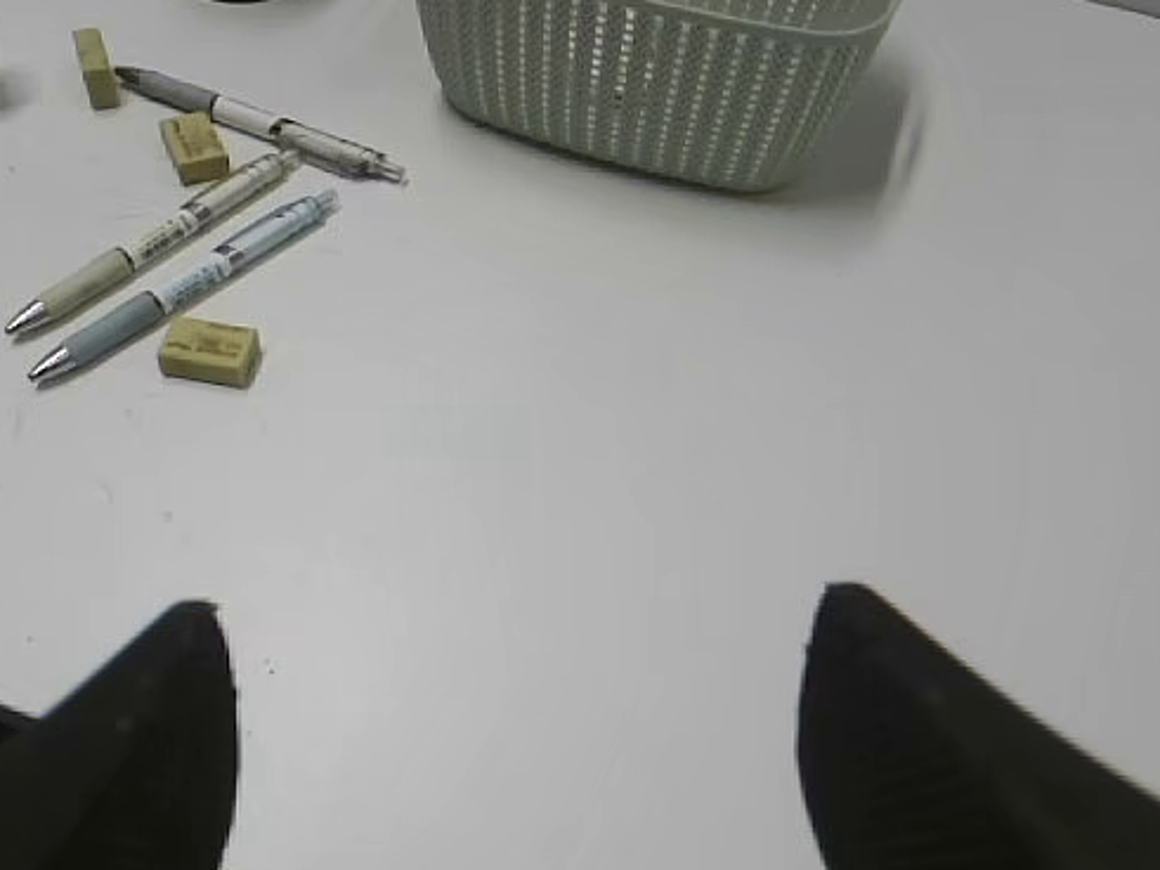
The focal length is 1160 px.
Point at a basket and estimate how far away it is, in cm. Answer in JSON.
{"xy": [691, 48], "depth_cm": 45.4}
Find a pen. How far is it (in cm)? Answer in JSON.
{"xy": [256, 242], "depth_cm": 46.7}
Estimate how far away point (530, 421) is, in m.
0.43
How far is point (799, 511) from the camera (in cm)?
41.0
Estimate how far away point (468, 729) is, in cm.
35.4
